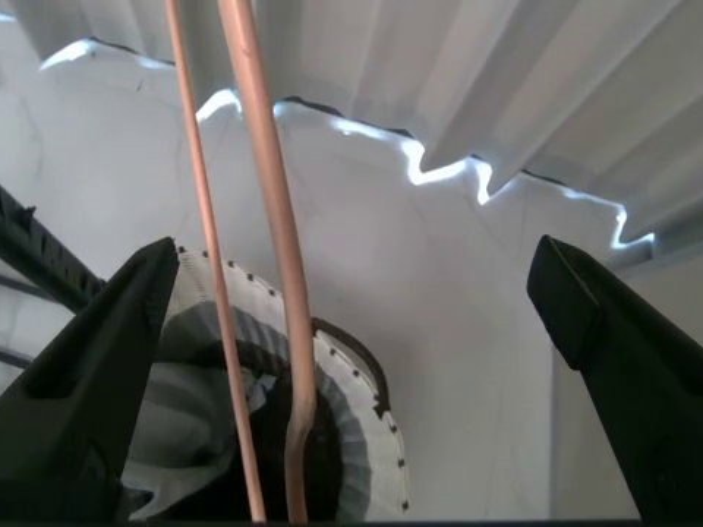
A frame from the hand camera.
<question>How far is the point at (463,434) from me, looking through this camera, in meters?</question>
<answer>1.028 m</answer>
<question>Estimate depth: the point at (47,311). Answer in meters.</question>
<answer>0.949 m</answer>
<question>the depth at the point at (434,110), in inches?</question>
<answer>44.4 in</answer>
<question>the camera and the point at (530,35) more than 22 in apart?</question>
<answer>yep</answer>
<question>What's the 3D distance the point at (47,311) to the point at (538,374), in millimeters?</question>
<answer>1080 mm</answer>
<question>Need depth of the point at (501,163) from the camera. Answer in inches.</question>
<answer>46.5 in</answer>
